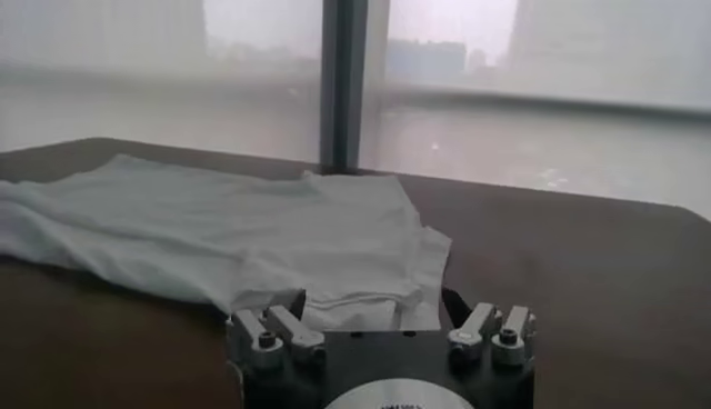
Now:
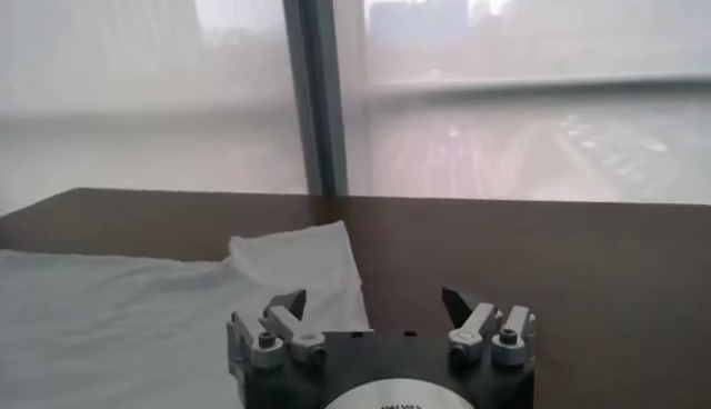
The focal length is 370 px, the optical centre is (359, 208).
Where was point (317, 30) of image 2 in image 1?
[352, 29]
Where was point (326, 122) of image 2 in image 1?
[345, 107]
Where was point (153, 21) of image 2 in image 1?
out of view
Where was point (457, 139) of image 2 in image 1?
[454, 137]
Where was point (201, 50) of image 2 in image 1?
[250, 29]
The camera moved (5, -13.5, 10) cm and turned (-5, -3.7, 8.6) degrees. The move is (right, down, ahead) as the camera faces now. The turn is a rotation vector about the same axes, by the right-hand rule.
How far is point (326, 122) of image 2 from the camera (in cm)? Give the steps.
In image 1: (345, 107)
Lens distortion: small
With the camera's turn undone = (345, 107) rotated by (5, 3.7, -8.6) degrees = (351, 73)
Disparity in y = 73 - 122 = -49 px
Pixels from centre = 73 - 208 = -135 px
Depth = (focal length * move down - pixels from centre * move ahead) / disparity = (370 * (-13.5) - (-135) * 10) / (-49) = (-4995 - (-1350)) / (-49) = -3645 / (-49) = 74.4 cm
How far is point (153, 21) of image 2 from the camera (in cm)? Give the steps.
In image 1: out of view, so can't triangulate
Estimated depth ≈ 70.1 cm
